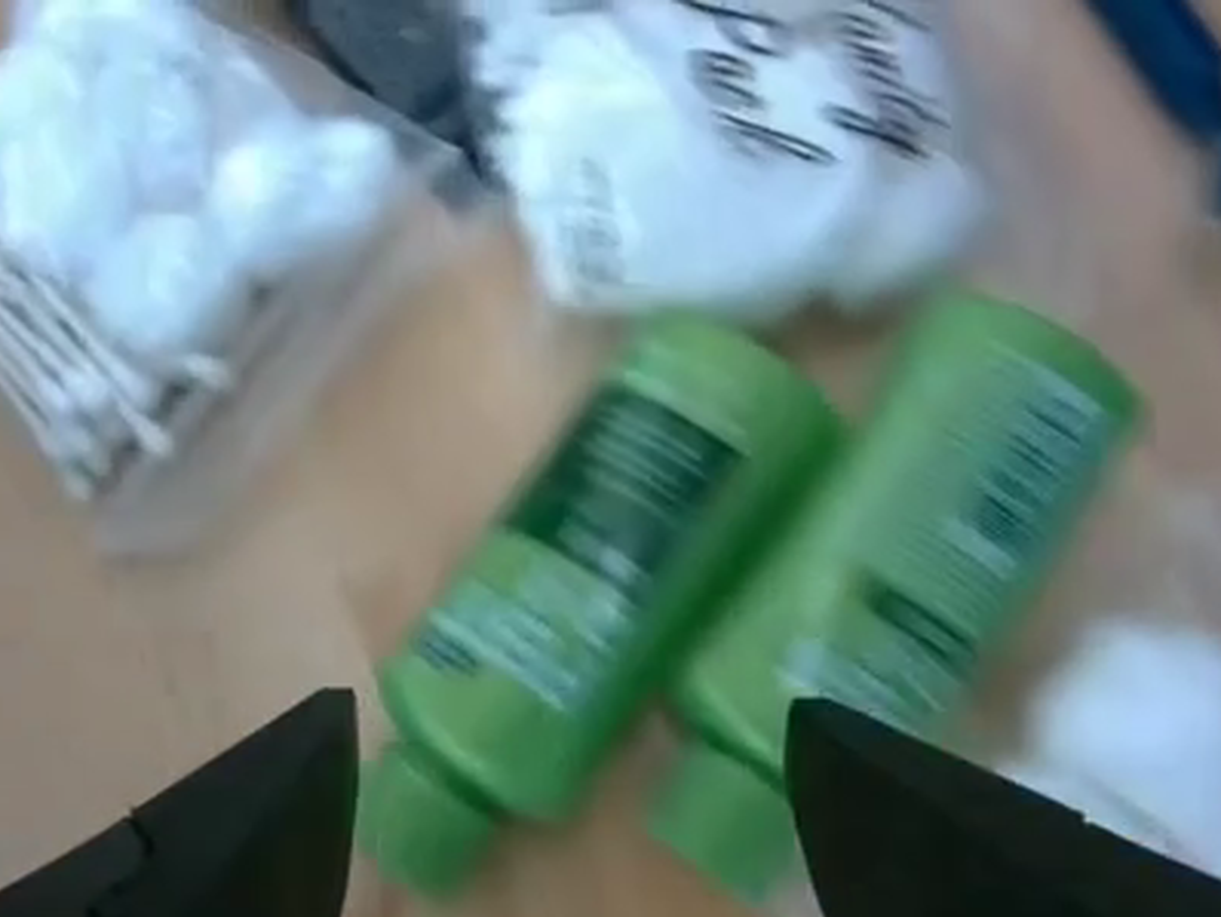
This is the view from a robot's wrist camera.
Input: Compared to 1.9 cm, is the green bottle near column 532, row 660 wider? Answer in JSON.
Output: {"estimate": true}
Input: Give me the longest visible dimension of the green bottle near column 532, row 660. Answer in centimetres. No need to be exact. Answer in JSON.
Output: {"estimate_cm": 10}
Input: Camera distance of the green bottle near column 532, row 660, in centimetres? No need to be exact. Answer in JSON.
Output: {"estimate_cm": 14}
